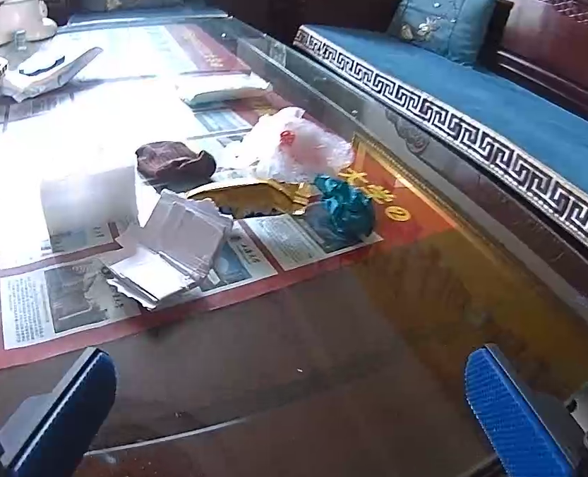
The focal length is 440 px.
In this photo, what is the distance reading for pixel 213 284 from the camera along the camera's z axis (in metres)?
0.308

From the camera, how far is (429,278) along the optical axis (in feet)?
1.119

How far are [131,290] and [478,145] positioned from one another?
0.900m

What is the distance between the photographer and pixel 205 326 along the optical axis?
275 mm

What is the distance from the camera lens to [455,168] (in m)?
0.515

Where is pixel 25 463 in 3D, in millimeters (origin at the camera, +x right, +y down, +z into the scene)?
(-51, 43, 63)

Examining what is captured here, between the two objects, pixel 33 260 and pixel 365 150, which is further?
pixel 365 150

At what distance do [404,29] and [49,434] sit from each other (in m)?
1.922

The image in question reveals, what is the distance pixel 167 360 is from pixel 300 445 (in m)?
0.094

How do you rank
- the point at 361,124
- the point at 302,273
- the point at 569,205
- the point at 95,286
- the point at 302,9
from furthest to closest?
the point at 302,9, the point at 569,205, the point at 361,124, the point at 302,273, the point at 95,286

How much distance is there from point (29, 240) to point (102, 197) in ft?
0.244

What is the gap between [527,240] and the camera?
40.5 cm

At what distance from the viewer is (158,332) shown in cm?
26.4

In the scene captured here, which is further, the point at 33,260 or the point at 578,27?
the point at 578,27

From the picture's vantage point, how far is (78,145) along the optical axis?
1.484ft

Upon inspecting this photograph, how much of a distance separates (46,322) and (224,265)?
0.452ft

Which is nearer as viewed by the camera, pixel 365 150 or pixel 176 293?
pixel 176 293

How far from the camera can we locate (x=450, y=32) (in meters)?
1.468

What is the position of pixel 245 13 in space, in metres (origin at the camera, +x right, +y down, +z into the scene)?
(-0.210, -0.974, 1.694)

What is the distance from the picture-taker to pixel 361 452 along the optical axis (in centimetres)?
21.5

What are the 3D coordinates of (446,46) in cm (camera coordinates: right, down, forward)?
(59.2, -73.9, 149.4)

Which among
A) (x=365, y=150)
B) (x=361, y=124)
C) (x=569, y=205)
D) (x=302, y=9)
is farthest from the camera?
(x=302, y=9)

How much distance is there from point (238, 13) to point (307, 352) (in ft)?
5.842
